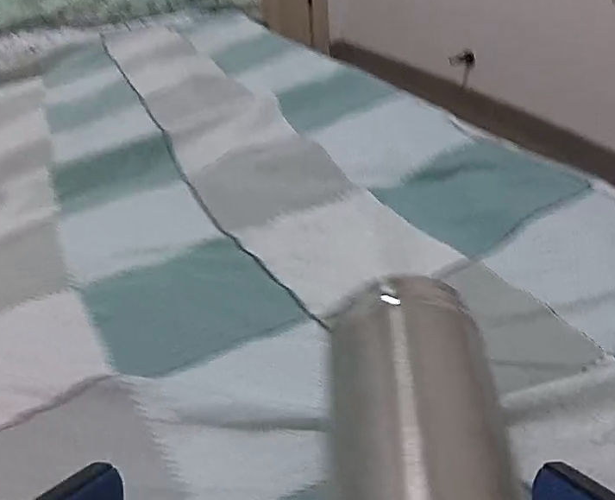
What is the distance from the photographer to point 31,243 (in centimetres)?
42.1

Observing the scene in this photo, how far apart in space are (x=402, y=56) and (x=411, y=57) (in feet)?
0.158

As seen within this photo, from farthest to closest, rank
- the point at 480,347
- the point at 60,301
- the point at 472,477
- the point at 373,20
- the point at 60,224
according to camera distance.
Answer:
the point at 373,20 → the point at 60,224 → the point at 60,301 → the point at 480,347 → the point at 472,477

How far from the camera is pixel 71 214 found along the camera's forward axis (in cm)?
44.7

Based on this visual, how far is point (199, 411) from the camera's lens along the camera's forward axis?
27.0 centimetres

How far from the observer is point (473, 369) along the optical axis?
0.208 meters

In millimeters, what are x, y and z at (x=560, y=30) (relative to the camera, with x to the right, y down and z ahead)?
(625, -564, 1476)

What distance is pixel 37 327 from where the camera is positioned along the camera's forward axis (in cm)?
33.4

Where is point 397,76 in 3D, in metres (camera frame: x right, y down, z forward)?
(0.307, -0.608, 2.187)

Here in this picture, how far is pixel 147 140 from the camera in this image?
51.0 cm

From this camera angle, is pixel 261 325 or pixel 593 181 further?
pixel 593 181

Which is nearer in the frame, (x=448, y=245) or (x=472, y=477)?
(x=472, y=477)

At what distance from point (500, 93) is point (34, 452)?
1734 mm

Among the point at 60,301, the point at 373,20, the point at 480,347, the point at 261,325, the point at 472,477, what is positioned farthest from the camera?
the point at 373,20

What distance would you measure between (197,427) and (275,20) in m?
2.256

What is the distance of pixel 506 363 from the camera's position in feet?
0.906

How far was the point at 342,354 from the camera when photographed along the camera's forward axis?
0.756 ft

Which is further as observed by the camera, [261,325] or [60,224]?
[60,224]

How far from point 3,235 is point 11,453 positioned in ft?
0.737

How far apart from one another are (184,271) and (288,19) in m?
2.159

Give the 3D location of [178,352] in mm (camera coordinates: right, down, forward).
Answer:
(-63, 49, 307)

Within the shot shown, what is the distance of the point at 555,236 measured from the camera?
0.345 meters

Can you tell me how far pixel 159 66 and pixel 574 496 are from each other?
698mm
